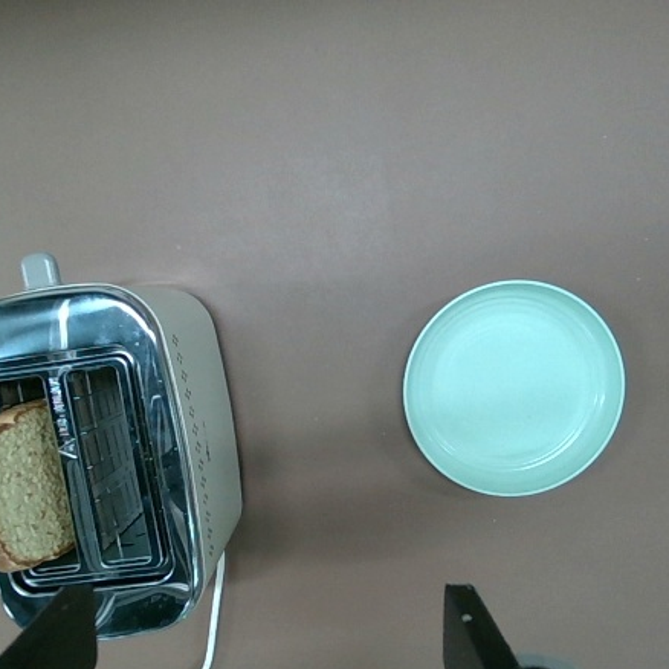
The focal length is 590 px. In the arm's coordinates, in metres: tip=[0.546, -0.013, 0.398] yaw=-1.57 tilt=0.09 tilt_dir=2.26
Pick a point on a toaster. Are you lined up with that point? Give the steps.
Toaster: at (122, 362)
Going straight down, the gripper lands at: (329, 375)
Gap right in the picture ≈ -0.129 m
Gap up in the picture ≈ 0.037 m
Picture right, in the arm's axes = (cos(yaw), sin(yaw)) = (cos(-1.57), sin(-1.57)) = (0.001, -1.000)
Picture up, in the arm's axes = (-sin(yaw), cos(yaw)) = (1.000, 0.001)
Move = gap right * picture right + gap up * picture up = -0.129 * (0.001, -1.000) + 0.037 * (1.000, 0.001) = (0.037, 0.129) m
Goal = tip + move = (0.546, -0.013) + (0.037, 0.129) = (0.583, 0.116) m
Length of the move = sqrt(0.037^2 + 0.129^2) = 0.134 m
Lined up (within 0.02 m)? 0.134 >= 0.02, so no
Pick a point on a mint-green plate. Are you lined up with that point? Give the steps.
Mint-green plate: at (515, 382)
Going straight down, the gripper lands at: (329, 375)
Gap right in the picture ≈ 0.173 m
Gap up in the picture ≈ -0.008 m
Picture right, in the arm's axes = (cos(yaw), sin(yaw)) = (cos(-1.57), sin(-1.57)) = (0.001, -1.000)
Picture up, in the arm's axes = (-sin(yaw), cos(yaw)) = (1.000, 0.001)
Move = gap right * picture right + gap up * picture up = 0.173 * (0.001, -1.000) + (-0.008) * (1.000, 0.001) = (-0.008, -0.173) m
Goal = tip + move = (0.546, -0.013) + (-0.008, -0.173) = (0.538, -0.186) m
Length of the move = sqrt((-0.008)^2 + (-0.173)^2) = 0.173 m
Lined up (within 0.02 m)? 0.173 >= 0.02, so no
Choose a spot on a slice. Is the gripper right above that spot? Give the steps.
Slice: at (9, 472)
Going straight down, the gripper lands at: (329, 375)
Gap right in the picture ≈ -0.198 m
Gap up in the picture ≈ -0.030 m
Picture right, in the arm's axes = (cos(yaw), sin(yaw)) = (cos(-1.57), sin(-1.57)) = (0.001, -1.000)
Picture up, in the arm's axes = (-sin(yaw), cos(yaw)) = (1.000, 0.001)
Move = gap right * picture right + gap up * picture up = -0.198 * (0.001, -1.000) + (-0.030) * (1.000, 0.001) = (-0.030, 0.198) m
Goal = tip + move = (0.546, -0.013) + (-0.030, 0.198) = (0.516, 0.185) m
Length of the move = sqrt((-0.030)^2 + 0.198^2) = 0.200 m
Lined up (within 0.02 m)? 0.200 >= 0.02, so no
